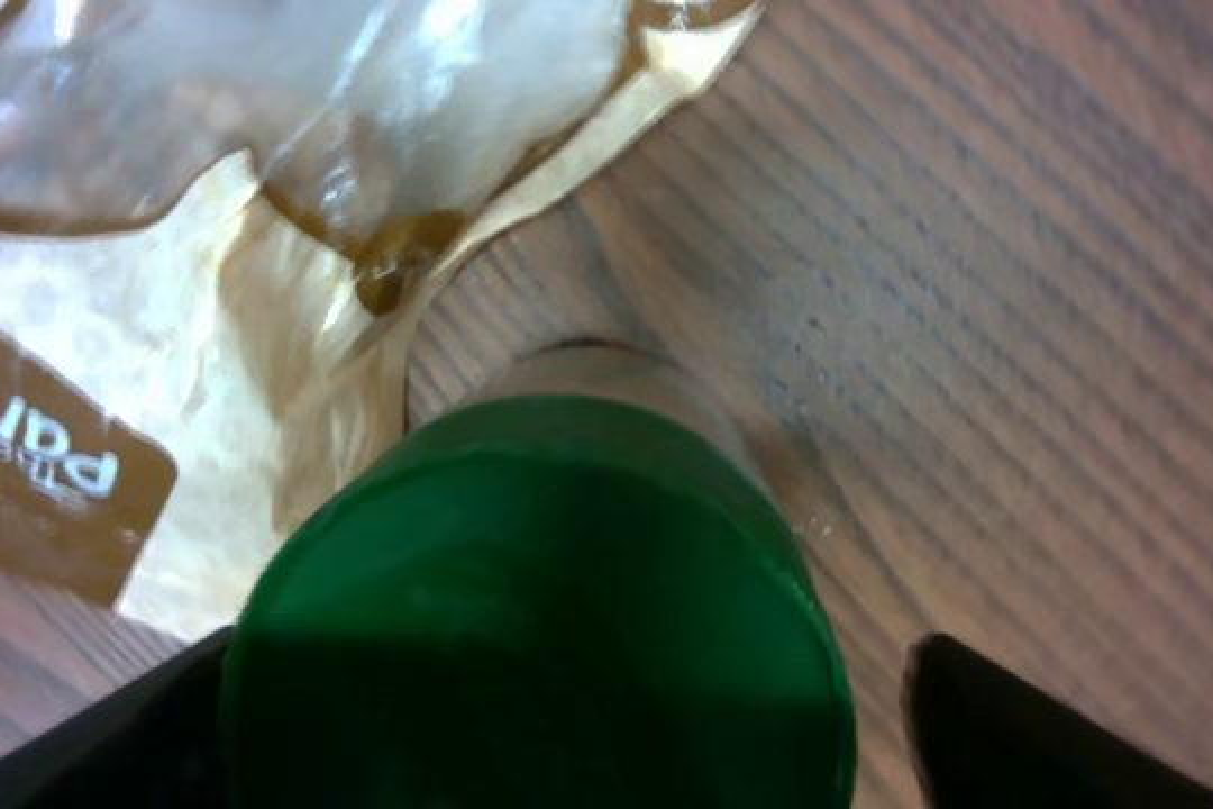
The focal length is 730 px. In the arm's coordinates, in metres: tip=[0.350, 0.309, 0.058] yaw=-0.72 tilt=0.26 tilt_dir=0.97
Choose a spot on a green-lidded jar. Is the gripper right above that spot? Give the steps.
Green-lidded jar: pixel (533, 630)
Where the gripper would land: (603, 668)
Offset right in the image ≈ -0.006 m
Offset up in the image ≈ 0.017 m
Image right, in the arm's axes = (cos(yaw), sin(yaw)) = (cos(-0.72), sin(-0.72)) = (0.752, -0.659)
Image up, in the arm's axes = (-sin(yaw), cos(yaw)) = (0.659, 0.752)
Move = offset right × image right + offset up × image up = -0.006 × (0.752, -0.659) + 0.017 × (0.659, 0.752) = (0.007, 0.017) m
Target = tip + move = (0.350, 0.309) + (0.007, 0.017) = (0.357, 0.326) m
Length of the move = √(0.007² + 0.017²) = 0.018 m
Lined up (within 0.02 m)? 0.018 < 0.02, so yes
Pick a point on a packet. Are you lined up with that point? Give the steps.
Packet: pixel (194, 205)
Where the gripper would land: (603, 668)
Offset right in the image ≈ -0.065 m
Offset up in the image ≈ 0.062 m
Image right, in the arm's axes = (cos(yaw), sin(yaw)) = (cos(-0.72), sin(-0.72)) = (0.752, -0.659)
Image up, in the arm's axes = (-sin(yaw), cos(yaw)) = (0.659, 0.752)
Move = offset right × image right + offset up × image up = -0.065 × (0.752, -0.659) + 0.062 × (0.659, 0.752) = (-0.008, 0.089) m
Target = tip + move = (0.350, 0.309) + (-0.008, 0.089) = (0.342, 0.398) m
Length of the move = √((-0.008)² + 0.089²) = 0.089 m
Lined up (within 0.02 m)? 0.089 ≥ 0.02, so no
